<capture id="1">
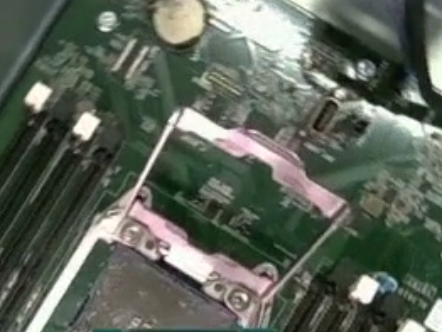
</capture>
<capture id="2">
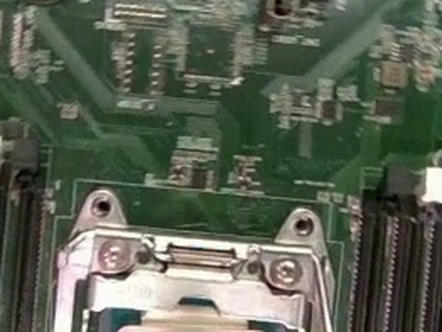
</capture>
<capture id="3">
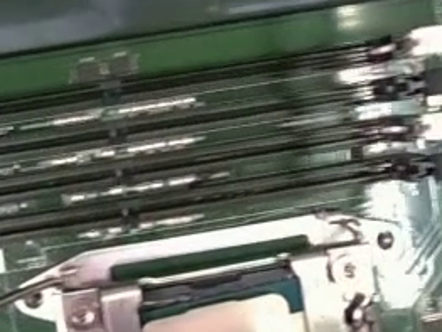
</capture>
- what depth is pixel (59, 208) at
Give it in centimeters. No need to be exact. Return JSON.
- {"result_cm": 17}
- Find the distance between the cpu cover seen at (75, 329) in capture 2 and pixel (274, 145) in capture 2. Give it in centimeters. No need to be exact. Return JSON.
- {"result_cm": 7}
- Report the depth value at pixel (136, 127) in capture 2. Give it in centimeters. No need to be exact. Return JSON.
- {"result_cm": 18}
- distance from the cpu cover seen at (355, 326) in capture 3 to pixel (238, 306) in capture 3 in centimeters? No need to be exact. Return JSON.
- {"result_cm": 3}
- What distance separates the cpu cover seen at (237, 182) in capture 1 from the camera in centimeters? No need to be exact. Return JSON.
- {"result_cm": 26}
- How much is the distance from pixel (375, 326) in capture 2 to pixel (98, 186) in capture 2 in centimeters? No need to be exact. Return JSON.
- {"result_cm": 9}
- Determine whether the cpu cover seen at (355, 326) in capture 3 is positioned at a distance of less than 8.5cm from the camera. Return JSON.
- {"result": false}
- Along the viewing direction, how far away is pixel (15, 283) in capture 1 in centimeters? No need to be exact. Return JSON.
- {"result_cm": 24}
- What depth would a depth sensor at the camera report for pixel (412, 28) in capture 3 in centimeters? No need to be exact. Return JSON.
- {"result_cm": 18}
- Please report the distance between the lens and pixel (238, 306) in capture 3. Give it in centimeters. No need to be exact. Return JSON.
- {"result_cm": 17}
